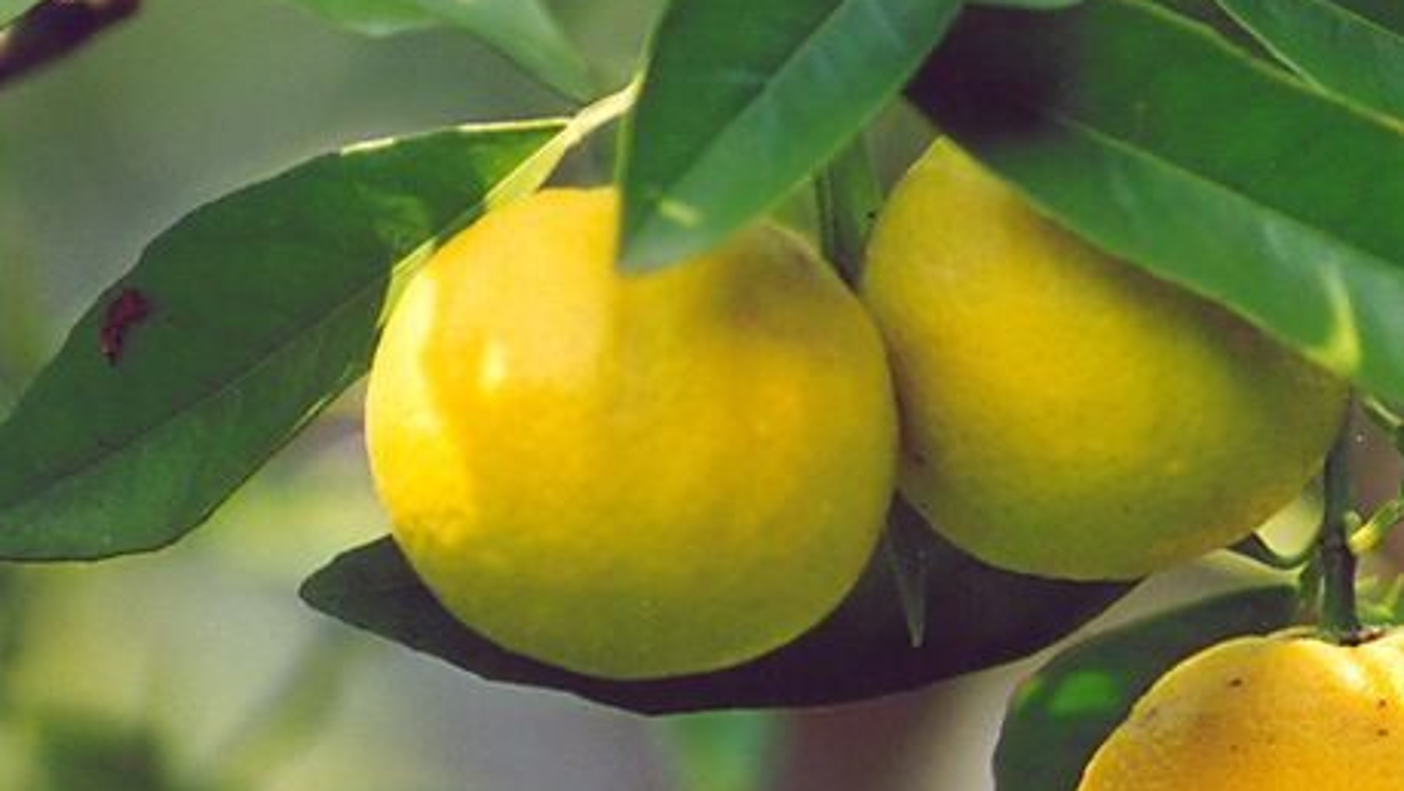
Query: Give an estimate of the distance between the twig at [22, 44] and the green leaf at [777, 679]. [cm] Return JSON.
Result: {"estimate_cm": 14.7}
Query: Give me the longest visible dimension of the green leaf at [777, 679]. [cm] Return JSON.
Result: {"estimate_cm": 10.8}
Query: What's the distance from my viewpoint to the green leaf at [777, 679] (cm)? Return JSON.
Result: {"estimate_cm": 48.3}
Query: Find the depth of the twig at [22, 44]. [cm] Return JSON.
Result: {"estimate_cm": 52.4}
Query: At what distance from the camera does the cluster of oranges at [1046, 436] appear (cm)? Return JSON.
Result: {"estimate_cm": 41.4}
